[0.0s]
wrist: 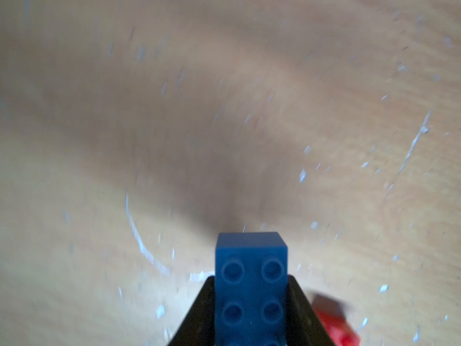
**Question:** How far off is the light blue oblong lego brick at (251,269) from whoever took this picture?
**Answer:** around 7.9cm

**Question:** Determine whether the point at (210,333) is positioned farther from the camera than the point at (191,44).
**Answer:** no

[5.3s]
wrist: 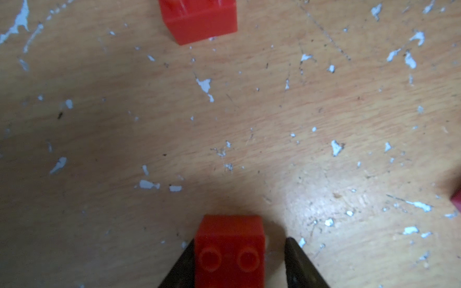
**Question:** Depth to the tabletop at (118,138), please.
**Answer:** around 9.7cm

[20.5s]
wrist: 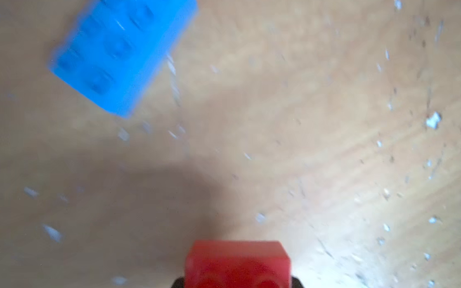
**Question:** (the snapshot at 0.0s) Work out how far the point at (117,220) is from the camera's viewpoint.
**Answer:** around 16.0cm

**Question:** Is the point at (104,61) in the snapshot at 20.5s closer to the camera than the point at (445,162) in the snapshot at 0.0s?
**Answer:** yes

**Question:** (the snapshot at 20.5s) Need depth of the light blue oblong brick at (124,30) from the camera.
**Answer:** around 11.7cm

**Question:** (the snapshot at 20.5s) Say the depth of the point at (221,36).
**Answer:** around 13.5cm

